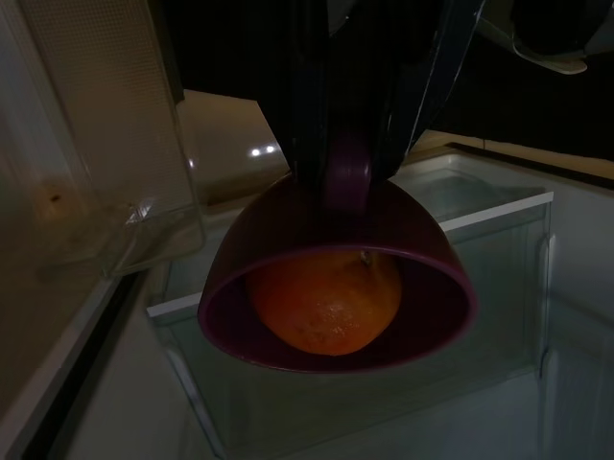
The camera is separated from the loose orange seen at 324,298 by 104 millimetres.
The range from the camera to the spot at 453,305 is 115 millimetres.
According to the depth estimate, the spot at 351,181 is 78 millimetres from the camera.
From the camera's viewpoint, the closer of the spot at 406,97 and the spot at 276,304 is the spot at 406,97.
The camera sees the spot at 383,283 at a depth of 111 millimetres.
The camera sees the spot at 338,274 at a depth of 103 millimetres.
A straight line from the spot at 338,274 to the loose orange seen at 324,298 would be 8 millimetres long.
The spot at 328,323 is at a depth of 107 millimetres.
